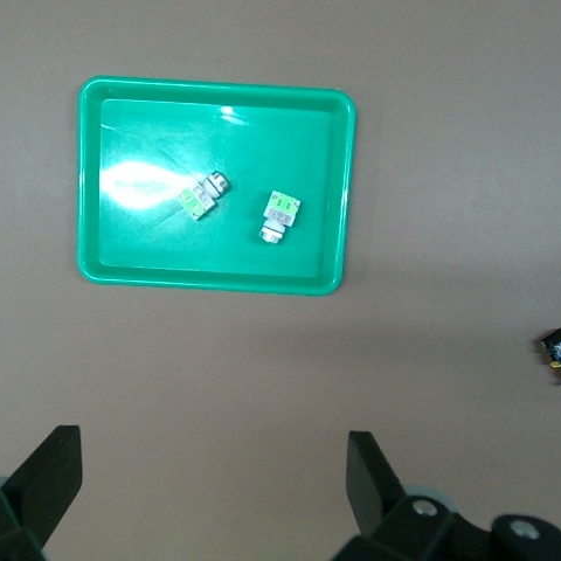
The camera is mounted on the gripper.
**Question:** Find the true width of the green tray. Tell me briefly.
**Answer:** The width of the green tray is 33 cm.

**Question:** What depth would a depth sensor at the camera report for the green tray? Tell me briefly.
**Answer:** The green tray has a depth from the camera of 57 cm.

